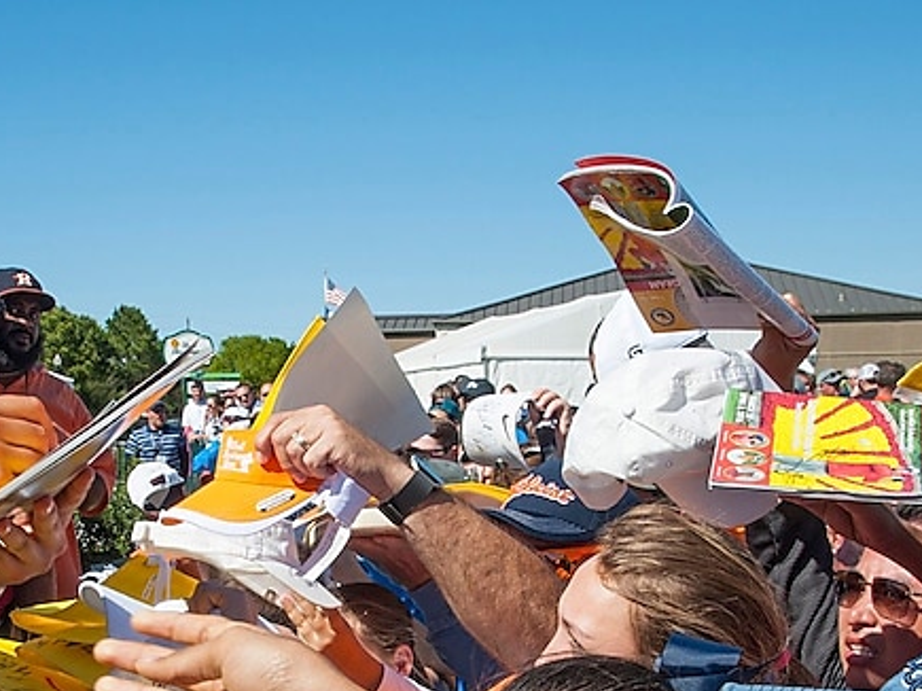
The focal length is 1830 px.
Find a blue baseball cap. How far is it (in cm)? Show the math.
Pixel: (554, 509)
Endpoints: (484, 509), (634, 505)
Apparent size = √((634 − 484)² + (509 − 505)²) = 150 px
Physical size ≈ 20.6 cm
Depth = focal length × physical size ÷ apparent size = 1830 × 20.6 ÷ 150 = 251.3 cm
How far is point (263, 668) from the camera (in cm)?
107.3
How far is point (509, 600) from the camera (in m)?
2.233
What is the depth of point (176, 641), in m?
1.156
